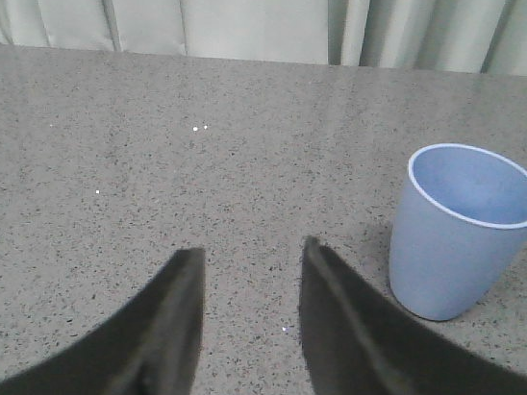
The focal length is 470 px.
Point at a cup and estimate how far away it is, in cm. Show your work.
Location: (471, 206)
Endpoints: (397, 298), (500, 155)
Size in the image = √((500 - 397)² + (298 - 155)²) = 176 px
True size ≈ 11.8 cm
Distance = focal length × true size / size in the image = 470 × 11.8 / 176 = 31.5 cm
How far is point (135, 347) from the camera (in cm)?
7.3
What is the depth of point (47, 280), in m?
0.337
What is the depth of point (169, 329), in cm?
8.2
